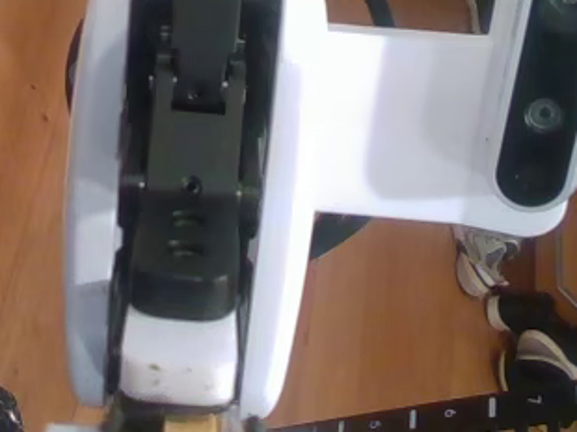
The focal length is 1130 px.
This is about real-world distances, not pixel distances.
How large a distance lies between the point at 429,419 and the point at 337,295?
2.112 meters

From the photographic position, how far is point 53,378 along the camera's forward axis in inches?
77.04

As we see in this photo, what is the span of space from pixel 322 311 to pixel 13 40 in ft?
3.240

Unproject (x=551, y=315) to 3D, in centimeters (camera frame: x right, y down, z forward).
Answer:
(75.1, 28.5, 335.0)

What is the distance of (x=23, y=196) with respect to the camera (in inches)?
78.69

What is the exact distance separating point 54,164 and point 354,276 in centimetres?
96.0

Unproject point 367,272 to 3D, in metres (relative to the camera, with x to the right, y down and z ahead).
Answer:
(0.196, 0.141, 2.850)

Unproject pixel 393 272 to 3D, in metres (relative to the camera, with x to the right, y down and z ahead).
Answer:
(0.269, 0.146, 2.956)

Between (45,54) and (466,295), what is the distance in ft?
5.162

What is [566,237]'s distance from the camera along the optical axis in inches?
131.96

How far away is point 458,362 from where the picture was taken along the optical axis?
3.125 metres

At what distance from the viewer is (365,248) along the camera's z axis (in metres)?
2.878

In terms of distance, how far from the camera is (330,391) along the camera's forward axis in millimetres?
2588

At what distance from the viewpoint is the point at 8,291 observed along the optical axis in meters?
1.919

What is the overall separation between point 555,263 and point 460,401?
9.213 ft

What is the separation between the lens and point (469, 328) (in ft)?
10.581

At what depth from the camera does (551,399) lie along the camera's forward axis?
1.866 feet
